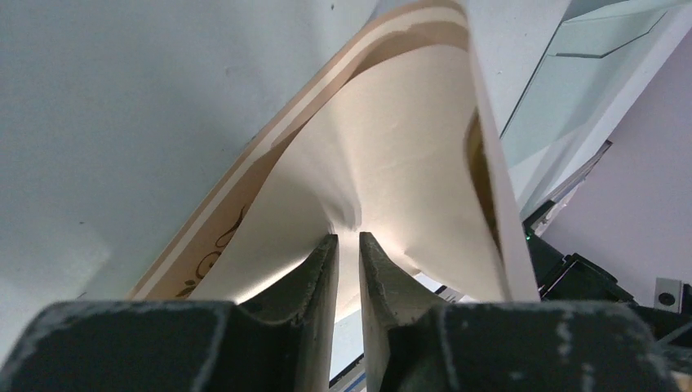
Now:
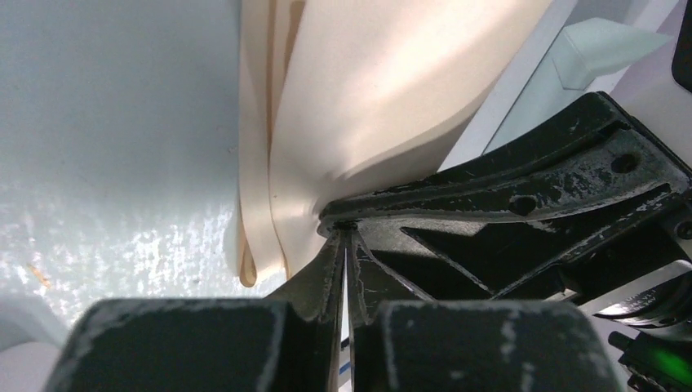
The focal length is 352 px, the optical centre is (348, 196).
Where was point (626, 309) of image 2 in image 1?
out of view
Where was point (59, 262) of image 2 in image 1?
out of view
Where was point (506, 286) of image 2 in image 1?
out of view
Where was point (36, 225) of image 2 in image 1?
out of view
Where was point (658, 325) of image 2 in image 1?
out of view
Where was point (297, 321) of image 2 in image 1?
on the gripper
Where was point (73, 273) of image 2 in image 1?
out of view
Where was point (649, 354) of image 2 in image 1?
out of view
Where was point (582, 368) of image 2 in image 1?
on the gripper
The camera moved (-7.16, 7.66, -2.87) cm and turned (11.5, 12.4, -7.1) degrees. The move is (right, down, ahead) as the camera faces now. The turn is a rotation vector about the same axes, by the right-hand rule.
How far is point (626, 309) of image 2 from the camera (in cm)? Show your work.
Same point in image 1: out of view, so can't triangulate
Depth ~ 15.5 cm
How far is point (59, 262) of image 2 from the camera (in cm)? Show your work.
Same point in image 1: out of view, so can't triangulate
Depth ~ 8.8 cm
